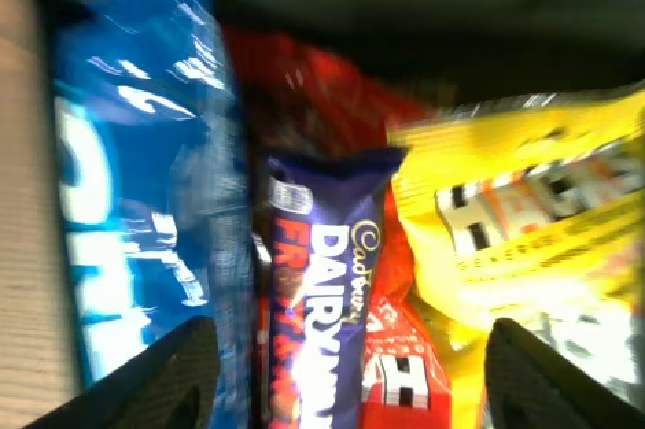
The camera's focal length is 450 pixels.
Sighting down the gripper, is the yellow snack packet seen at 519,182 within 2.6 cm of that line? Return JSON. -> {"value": false}
